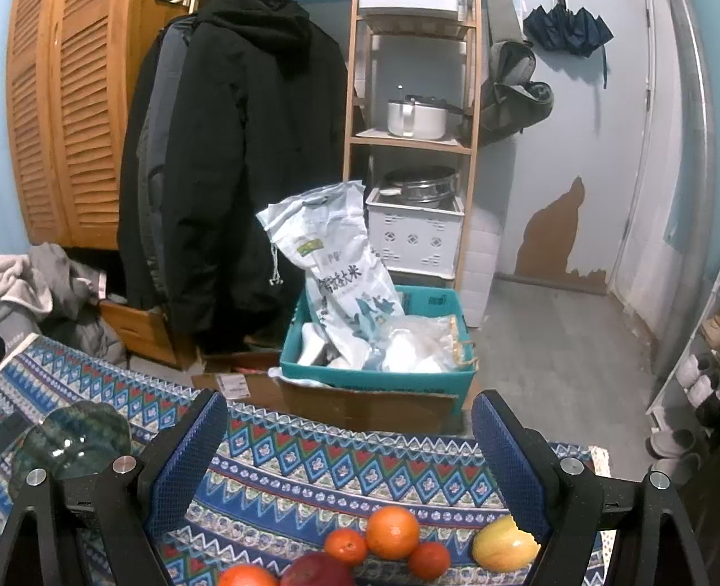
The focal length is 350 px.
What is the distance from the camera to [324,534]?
0.332 metres

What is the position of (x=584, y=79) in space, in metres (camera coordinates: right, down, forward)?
(1.014, -0.962, 1.091)

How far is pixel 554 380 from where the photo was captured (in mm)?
1051

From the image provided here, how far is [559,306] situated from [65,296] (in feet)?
6.456

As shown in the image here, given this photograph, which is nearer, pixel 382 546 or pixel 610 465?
pixel 382 546

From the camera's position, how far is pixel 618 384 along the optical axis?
100.4 cm

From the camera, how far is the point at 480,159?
0.982 metres

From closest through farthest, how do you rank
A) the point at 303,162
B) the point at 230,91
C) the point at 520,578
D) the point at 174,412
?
the point at 520,578 < the point at 174,412 < the point at 230,91 < the point at 303,162

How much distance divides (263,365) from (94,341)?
603 mm

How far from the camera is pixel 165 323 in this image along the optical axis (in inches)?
36.08

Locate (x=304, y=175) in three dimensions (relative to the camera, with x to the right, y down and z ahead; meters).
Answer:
(-0.117, -0.249, 0.698)

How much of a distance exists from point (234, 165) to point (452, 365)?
554 millimetres

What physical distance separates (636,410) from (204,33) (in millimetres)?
1648

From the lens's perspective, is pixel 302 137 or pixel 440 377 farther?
pixel 302 137

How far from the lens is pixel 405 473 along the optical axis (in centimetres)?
39.6

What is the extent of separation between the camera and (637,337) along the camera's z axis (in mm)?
1246

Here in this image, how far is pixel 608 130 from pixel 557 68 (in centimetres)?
37.4

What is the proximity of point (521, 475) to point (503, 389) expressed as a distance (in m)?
1.079

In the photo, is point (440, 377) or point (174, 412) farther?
point (440, 377)

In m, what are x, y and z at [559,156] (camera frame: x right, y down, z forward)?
(0.917, -0.627, 1.308)

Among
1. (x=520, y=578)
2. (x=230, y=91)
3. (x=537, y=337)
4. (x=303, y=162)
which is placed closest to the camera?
(x=520, y=578)

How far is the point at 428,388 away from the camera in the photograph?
1.956ft

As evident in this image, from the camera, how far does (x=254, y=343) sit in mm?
995
